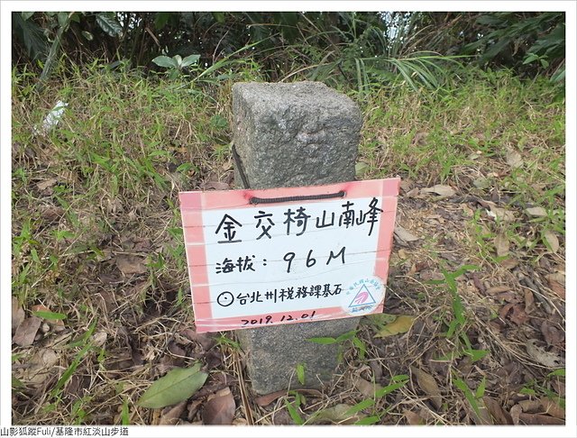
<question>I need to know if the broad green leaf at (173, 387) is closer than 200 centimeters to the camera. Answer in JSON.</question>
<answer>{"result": true}</answer>
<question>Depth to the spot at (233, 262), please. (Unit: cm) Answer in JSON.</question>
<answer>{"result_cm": 70.0}</answer>
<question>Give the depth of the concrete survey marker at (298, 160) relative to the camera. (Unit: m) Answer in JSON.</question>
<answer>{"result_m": 0.653}</answer>
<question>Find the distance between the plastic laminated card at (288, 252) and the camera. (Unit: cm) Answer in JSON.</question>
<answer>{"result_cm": 70.3}</answer>
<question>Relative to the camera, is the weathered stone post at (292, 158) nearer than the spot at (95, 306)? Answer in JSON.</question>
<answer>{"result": true}</answer>
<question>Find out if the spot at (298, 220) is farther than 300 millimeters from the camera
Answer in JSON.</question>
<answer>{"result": true}</answer>
